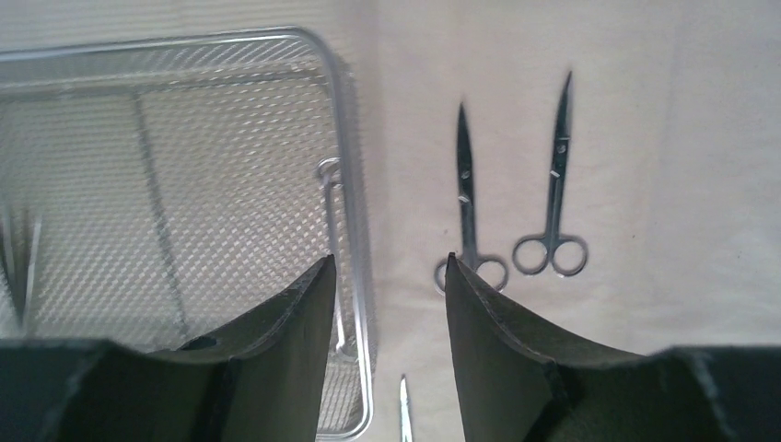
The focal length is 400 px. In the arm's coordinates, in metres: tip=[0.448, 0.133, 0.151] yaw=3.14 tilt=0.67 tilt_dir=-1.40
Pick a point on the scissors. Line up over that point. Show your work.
Scissors: at (552, 239)
Going straight down, the gripper lands at: (416, 201)
Error right in the picture ≈ 0.094 m
Error up in the picture ≈ -0.026 m
Picture right, in the arm's axes = (cos(yaw), sin(yaw)) = (cos(3.14), sin(3.14)) = (-1.000, 0.002)
Picture up, in the arm's axes = (-sin(yaw), cos(yaw)) = (-0.002, -1.000)
Move = error right · picture right + error up · picture up = 0.094 · (-1.000, 0.002) + (-0.026) · (-0.002, -1.000) = (-0.094, 0.026) m
New position = tip + move = (0.448, 0.133) + (-0.094, 0.026) = (0.354, 0.159) m
Length of the move = √((-0.094)² + 0.026²) = 0.098 m
Lined up before moving (within 0.02 m)? 0.098 ≥ 0.02, so no
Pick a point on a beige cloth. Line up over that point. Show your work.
Beige cloth: at (673, 202)
Going straight down, the gripper lands at: (416, 201)
Error right in the picture ≈ 0.170 m
Error up in the picture ≈ 0.002 m
Picture right, in the arm's axes = (cos(yaw), sin(yaw)) = (cos(3.14), sin(3.14)) = (-1.000, 0.002)
Picture up, in the arm's axes = (-sin(yaw), cos(yaw)) = (-0.002, -1.000)
Move = error right · picture right + error up · picture up = 0.170 · (-1.000, 0.002) + 0.002 · (-0.002, -1.000) = (-0.170, -0.002) m
New position = tip + move = (0.448, 0.133) + (-0.170, -0.002) = (0.278, 0.131) m
Length of the move = √((-0.170)² + (-0.002)²) = 0.170 m
Lined up before moving (within 0.02 m)? 0.170 ≥ 0.02, so no
